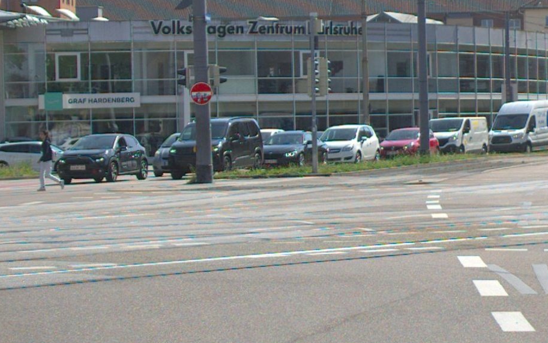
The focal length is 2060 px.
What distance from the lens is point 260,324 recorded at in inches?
644

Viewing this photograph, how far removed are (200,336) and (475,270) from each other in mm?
6338

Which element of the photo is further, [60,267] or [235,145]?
[235,145]

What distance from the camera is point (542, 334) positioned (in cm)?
1557

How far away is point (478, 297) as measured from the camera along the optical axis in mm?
18605

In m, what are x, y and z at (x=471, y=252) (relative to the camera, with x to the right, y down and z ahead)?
(2.26, 0.92, 23.50)

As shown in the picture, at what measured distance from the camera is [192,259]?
76.5ft

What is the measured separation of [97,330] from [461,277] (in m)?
5.49

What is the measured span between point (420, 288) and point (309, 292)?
1.13 m

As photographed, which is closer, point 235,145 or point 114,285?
point 114,285

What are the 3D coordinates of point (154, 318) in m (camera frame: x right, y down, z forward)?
(-0.98, 1.19, 16.96)

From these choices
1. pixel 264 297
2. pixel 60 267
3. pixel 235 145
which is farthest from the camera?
pixel 235 145

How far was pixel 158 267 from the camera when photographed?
72.2ft

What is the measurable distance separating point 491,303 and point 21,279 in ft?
16.8

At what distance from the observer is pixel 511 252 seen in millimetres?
23469

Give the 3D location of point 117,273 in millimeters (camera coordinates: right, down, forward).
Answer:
(-1609, 1038, 21227)

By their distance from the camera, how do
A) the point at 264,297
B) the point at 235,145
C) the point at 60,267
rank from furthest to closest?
the point at 235,145 → the point at 60,267 → the point at 264,297

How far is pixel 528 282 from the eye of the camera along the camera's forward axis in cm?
1975

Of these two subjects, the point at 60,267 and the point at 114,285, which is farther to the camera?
the point at 60,267

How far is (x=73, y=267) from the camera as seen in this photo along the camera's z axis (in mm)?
22438

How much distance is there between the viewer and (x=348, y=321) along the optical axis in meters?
16.5

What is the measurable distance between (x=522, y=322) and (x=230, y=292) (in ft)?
11.9

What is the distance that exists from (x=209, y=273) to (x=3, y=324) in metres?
4.74
